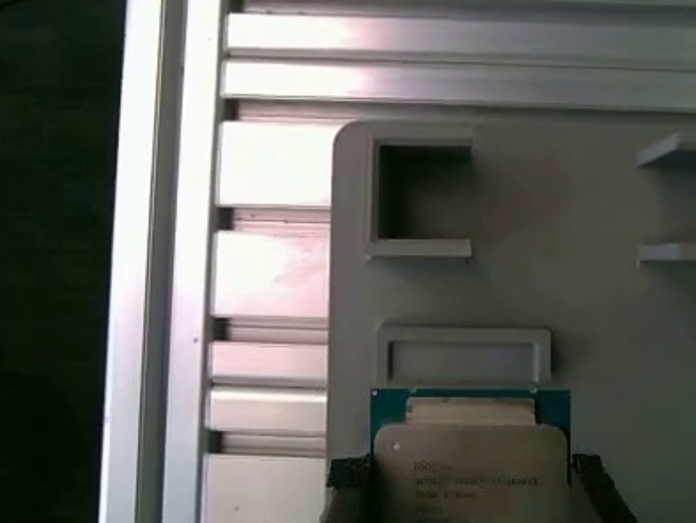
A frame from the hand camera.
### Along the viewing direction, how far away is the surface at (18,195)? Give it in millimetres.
1161 mm.

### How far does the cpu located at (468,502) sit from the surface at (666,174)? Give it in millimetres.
144 mm.

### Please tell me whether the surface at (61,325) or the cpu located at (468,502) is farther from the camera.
The surface at (61,325).

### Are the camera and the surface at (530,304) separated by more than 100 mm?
Yes.

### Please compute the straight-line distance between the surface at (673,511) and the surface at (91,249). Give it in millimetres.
1048 mm.

